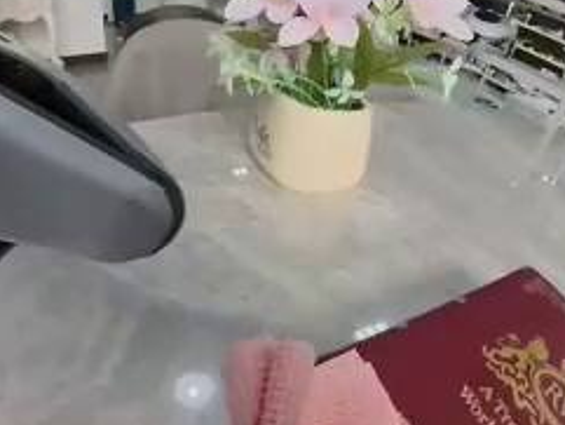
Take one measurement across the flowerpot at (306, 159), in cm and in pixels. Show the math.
Real size ≈ 7.1 cm
Endpoints: (302, 191), (313, 110)
Apparent size = √((313 - 302)² + (191 - 110)²) = 82 px
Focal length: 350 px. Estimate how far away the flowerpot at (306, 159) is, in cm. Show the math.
Depth = focal length × real size / apparent size = 350 × 7.1 / 82 = 30.3 cm
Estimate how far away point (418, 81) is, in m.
0.235
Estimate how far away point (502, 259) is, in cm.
29.3
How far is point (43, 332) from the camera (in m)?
0.187
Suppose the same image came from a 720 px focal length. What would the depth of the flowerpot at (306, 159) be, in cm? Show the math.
Depth = focal length × real size / apparent size = 720 × 7.1 / 82 = 62.3 cm
